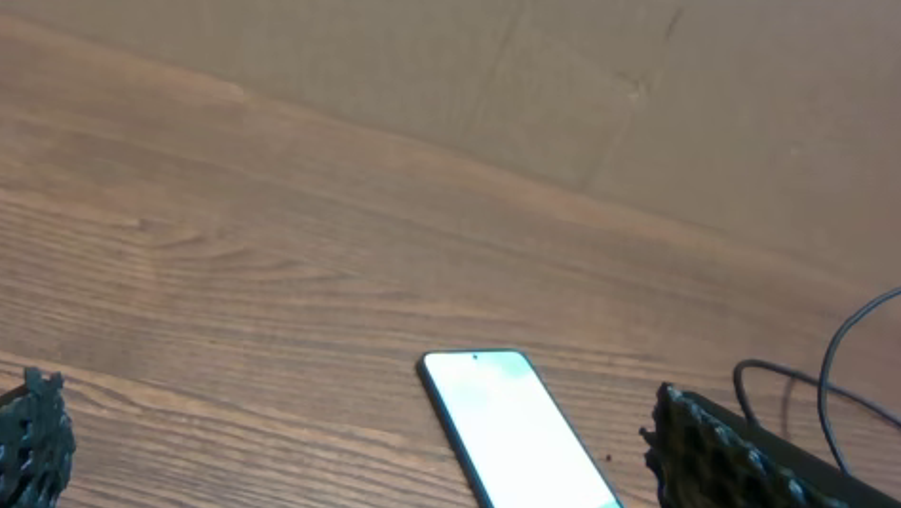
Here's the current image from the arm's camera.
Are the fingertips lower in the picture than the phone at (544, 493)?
No
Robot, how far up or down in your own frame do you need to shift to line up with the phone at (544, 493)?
19.0 centimetres down
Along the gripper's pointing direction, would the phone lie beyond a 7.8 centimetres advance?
Yes
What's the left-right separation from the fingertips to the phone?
8.8 centimetres to the right
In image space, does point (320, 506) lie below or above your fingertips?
Below
